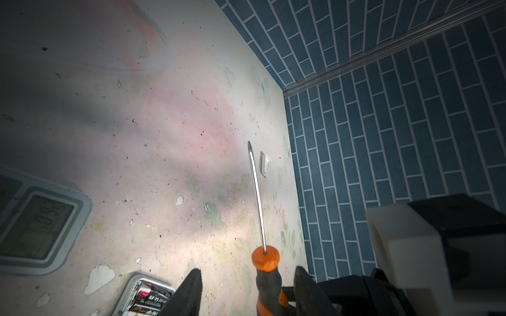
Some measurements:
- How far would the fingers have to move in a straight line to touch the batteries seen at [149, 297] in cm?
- 13.7 centimeters
